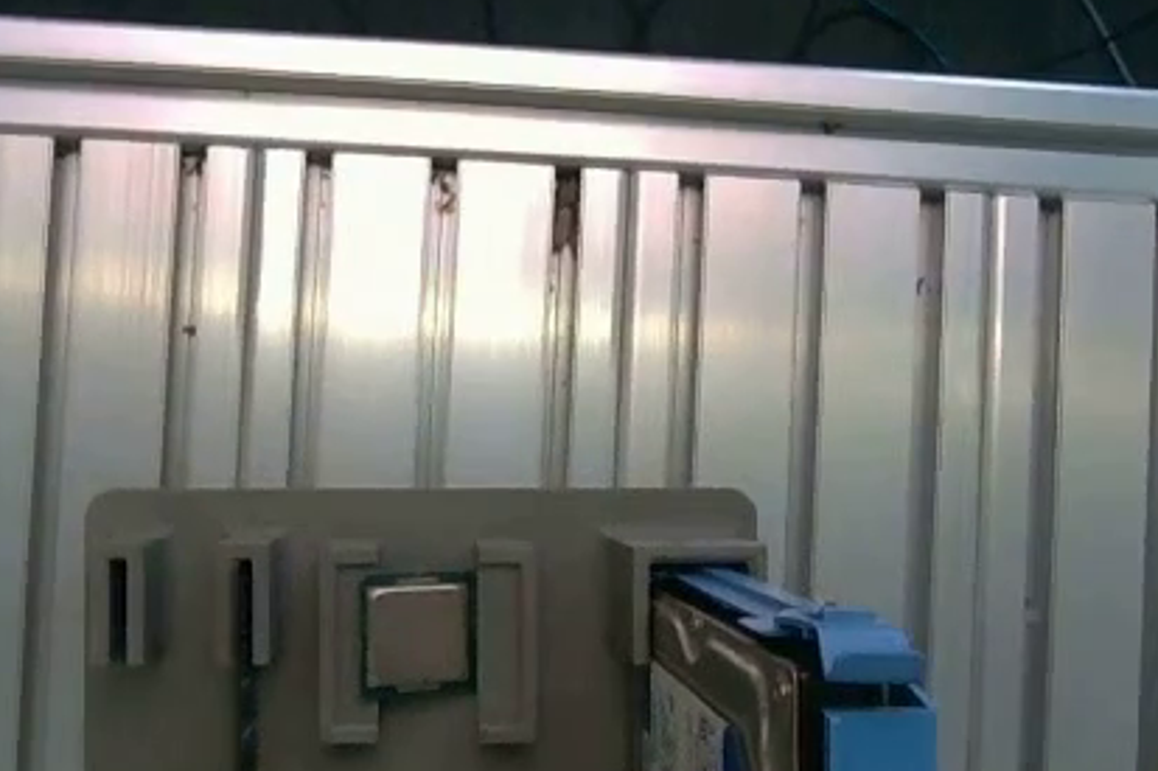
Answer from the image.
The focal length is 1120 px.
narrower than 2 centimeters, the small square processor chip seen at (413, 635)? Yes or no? no
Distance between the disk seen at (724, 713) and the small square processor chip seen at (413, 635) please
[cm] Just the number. 11.8
